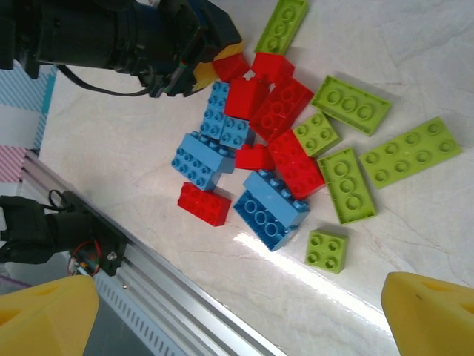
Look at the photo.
Camera-wise, the large blue brick at column 269, row 229 or the lime green brick at column 428, row 144, which is closer?
Answer:
the lime green brick
Not the length, the width: how wide is the lime green brick at column 428, row 144, in metres?
Answer:
It's about 0.031 metres across.
Guess how far the narrower lime brick at column 289, row 14 is from the lens. Give it in metres.
Answer:
I'd estimate 0.301 metres.
